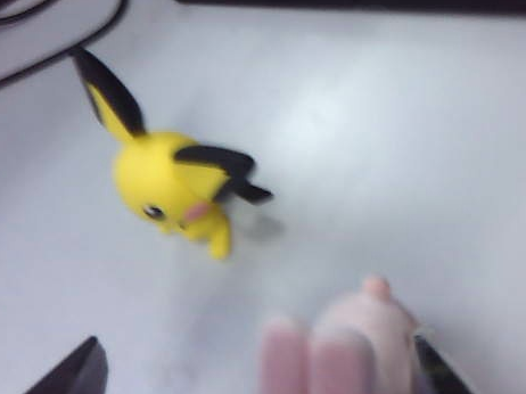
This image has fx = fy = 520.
What is the distance that the fingertips are from the blurred rabbit at pixel (x=350, y=359)? Tell me briefly.
That's about 0.7 inches.
